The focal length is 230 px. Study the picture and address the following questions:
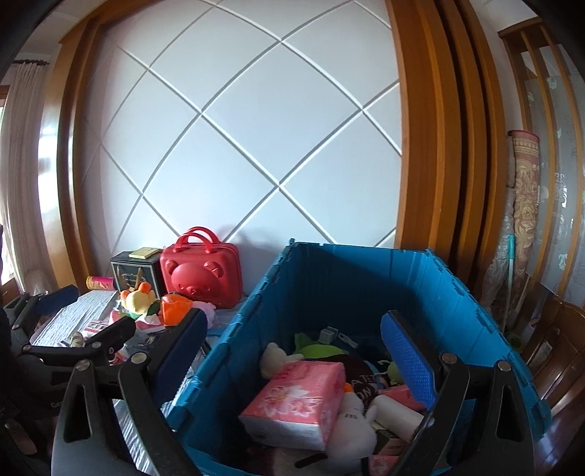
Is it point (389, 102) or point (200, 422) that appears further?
point (389, 102)

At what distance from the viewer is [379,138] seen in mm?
698

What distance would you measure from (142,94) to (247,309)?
1011 millimetres

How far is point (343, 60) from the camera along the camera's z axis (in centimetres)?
59.9

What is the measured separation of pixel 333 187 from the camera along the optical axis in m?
0.766

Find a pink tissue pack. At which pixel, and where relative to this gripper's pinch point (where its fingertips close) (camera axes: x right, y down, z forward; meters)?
[296, 399], offset (0.003, 0.112, 0.056)

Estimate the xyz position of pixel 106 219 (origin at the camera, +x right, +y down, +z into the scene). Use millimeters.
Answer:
(-920, -141, 830)

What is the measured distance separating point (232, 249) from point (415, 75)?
35.13 inches

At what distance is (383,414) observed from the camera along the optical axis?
237mm

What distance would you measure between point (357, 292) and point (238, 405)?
473mm

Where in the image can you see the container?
[234,352]

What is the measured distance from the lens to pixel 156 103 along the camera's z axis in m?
0.660

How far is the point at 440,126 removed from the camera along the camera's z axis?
547 millimetres

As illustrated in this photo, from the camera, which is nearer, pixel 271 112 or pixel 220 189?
pixel 271 112

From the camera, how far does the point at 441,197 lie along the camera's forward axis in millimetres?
613

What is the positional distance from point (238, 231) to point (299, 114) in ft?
1.590

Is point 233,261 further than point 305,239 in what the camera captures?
No

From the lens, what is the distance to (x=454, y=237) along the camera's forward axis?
67.4 cm

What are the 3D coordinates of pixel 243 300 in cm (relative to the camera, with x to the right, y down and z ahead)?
(-19.0, 20.6, 85.0)
